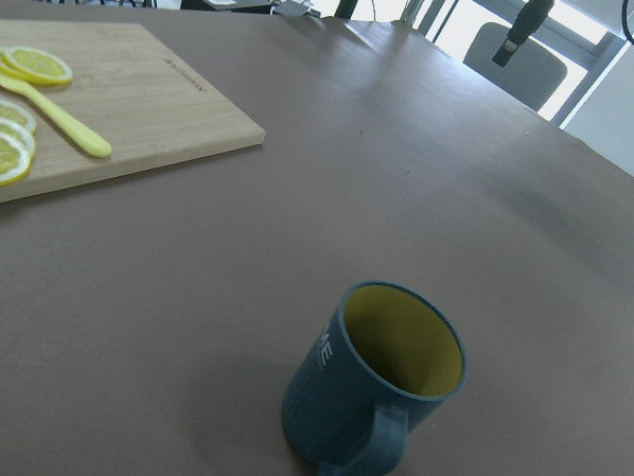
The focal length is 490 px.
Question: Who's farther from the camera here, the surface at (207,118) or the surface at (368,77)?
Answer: The surface at (368,77).

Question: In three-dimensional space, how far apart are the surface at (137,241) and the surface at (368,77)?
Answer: About 66.2 cm.

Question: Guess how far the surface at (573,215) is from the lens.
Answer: About 82.9 cm.

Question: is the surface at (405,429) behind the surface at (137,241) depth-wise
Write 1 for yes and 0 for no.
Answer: 0

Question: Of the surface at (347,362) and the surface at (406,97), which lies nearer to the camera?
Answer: The surface at (347,362).

